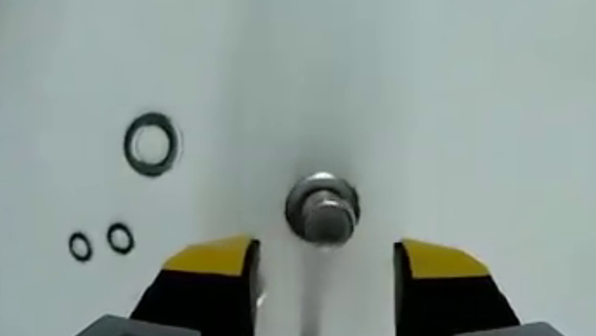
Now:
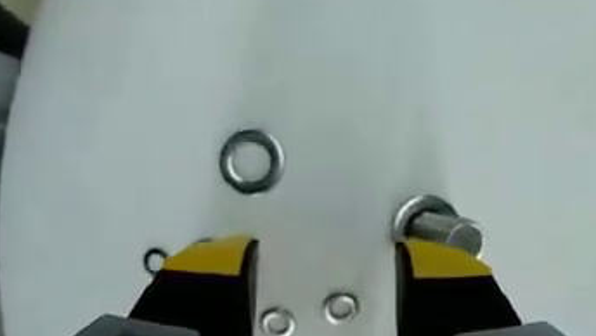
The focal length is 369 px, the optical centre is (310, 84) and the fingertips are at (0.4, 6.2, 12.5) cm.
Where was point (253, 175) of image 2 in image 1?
[165, 160]
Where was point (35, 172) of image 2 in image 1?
out of view
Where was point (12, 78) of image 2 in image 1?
out of view
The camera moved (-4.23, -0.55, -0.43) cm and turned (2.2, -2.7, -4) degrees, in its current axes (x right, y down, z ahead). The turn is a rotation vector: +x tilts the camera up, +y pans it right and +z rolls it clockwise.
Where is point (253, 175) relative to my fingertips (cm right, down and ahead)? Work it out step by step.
Match in image 1: (165, 160)
Lens distortion: too large to triangulate
Depth by eye ≈ 18.8 cm
Right of the camera = (x − centre x) × depth ÷ focal length = (253 − 310) × 18.8 ÷ 369 = -2.9 cm
Down from the camera = (y − centre y) × depth ÷ focal length = (175 − 84) × 18.8 ÷ 369 = 4.6 cm
From the fingertips = (right, down, depth) − fingertips = (-2.9, 4.6, 18.8) − (0.4, 6.2, 12.5) = (-3.3, -1.6, 6.3) cm
Between the fingers? no
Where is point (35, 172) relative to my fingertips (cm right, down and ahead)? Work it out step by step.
Match in image 1: out of view, so can't triangulate
Depth by eye ≈ 19.0 cm
Right of the camera ≈ -18.2 cm
Down from the camera ≈ 5.8 cm
From the fingertips = (right, down, depth) − fingertips = (-18.2, 5.8, 19.0) − (0.4, 6.2, 12.5) = (-18.6, -0.4, 6.5) cm
Between the fingers? no
